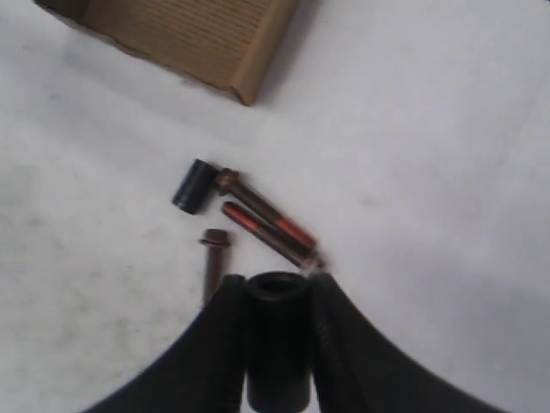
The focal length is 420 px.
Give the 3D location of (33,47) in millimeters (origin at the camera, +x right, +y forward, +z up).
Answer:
(-180, 315, 103)

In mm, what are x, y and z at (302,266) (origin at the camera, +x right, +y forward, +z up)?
(16, 257, -48)

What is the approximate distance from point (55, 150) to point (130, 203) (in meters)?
0.070

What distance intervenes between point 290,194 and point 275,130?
44 millimetres

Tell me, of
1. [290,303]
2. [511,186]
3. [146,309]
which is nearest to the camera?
[290,303]

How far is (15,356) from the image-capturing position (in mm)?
298

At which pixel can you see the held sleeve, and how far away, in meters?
[277,340], 0.103 meters

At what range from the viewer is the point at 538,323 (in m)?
0.241

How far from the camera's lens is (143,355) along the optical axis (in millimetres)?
281

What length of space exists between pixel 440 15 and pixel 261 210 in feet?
0.547

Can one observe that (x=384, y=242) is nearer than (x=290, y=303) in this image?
No

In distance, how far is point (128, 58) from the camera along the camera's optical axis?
301 mm

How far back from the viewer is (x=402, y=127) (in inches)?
10.43

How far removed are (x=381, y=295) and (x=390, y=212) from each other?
0.051 m

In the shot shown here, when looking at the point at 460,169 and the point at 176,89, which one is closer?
the point at 460,169

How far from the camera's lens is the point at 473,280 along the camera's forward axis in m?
0.249

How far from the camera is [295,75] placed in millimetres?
280

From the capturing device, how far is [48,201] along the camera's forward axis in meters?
0.303
